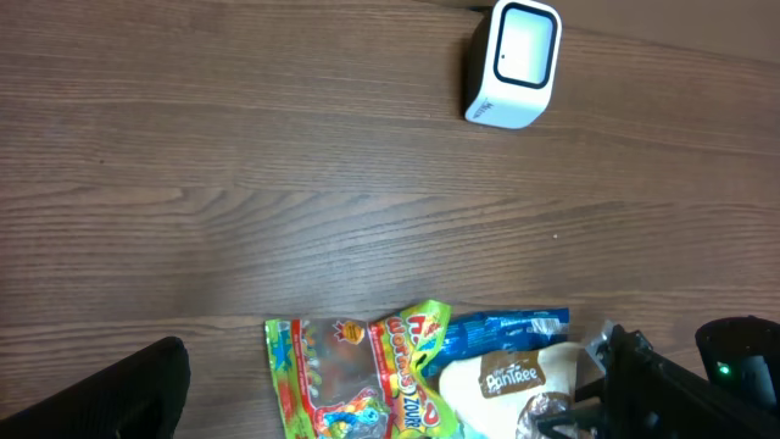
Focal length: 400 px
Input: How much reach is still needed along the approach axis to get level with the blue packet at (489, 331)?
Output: 10.0 inches
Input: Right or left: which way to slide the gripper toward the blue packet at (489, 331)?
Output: right
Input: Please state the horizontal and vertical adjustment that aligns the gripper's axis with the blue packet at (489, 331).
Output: right: 4.1 inches and down: 8.5 inches
